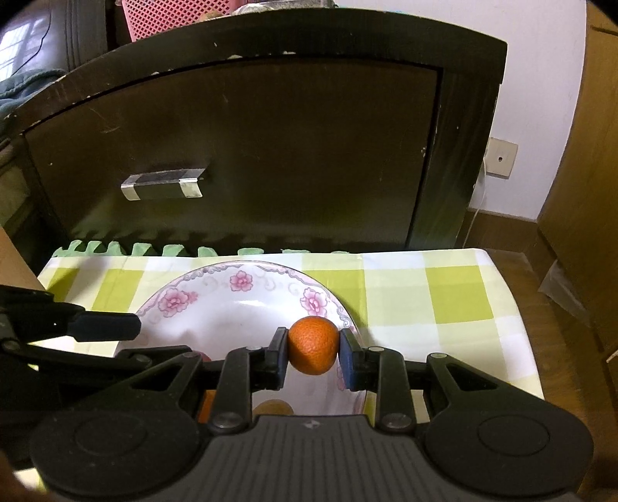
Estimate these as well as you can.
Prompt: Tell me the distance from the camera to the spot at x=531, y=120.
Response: 0.454 m

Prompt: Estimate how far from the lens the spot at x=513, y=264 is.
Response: 0.666 m

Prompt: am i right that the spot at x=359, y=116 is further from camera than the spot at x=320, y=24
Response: yes

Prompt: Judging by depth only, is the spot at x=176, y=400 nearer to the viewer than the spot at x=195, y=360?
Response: yes

